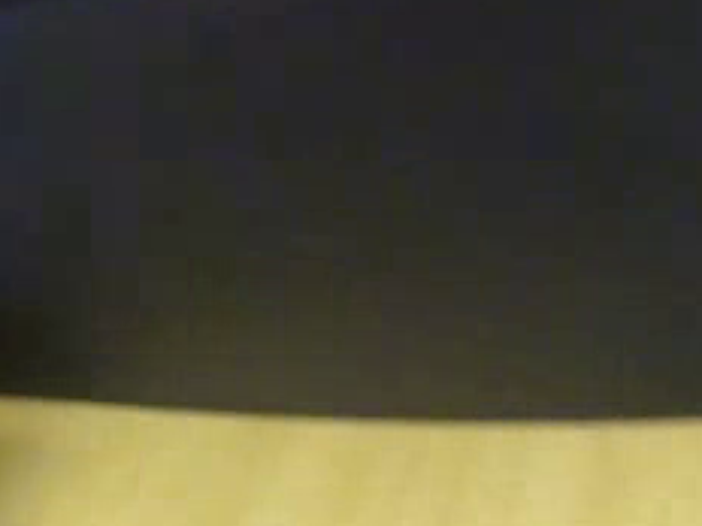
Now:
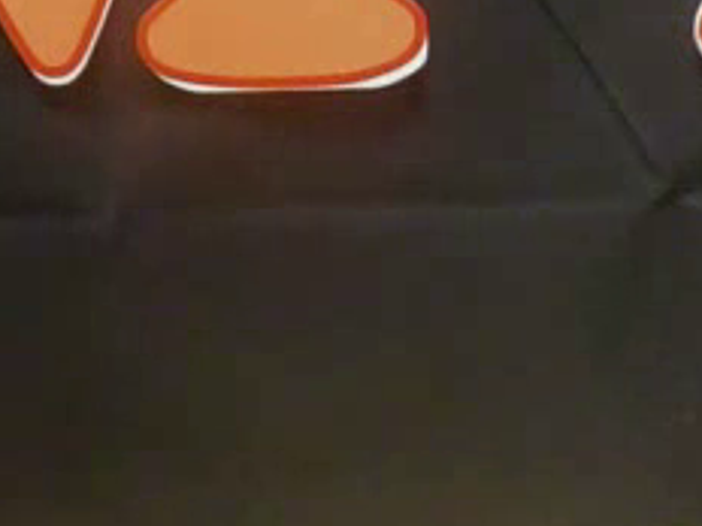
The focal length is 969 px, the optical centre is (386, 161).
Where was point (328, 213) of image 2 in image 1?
out of view
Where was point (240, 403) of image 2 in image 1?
[608, 214]
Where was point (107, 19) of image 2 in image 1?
out of view
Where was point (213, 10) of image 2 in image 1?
out of view
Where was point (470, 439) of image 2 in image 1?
out of view
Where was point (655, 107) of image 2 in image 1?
out of view
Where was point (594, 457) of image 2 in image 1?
out of view
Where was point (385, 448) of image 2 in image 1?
out of view
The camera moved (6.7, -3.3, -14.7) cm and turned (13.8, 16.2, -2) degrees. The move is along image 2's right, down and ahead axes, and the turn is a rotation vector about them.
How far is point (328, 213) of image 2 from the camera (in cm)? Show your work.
Same point in image 1: out of view, so can't triangulate
Depth ≈ 56.9 cm
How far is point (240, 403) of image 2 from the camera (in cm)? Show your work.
Same point in image 1: (608, 214)
Lens distortion: too large to triangulate
Depth ≈ 59.5 cm
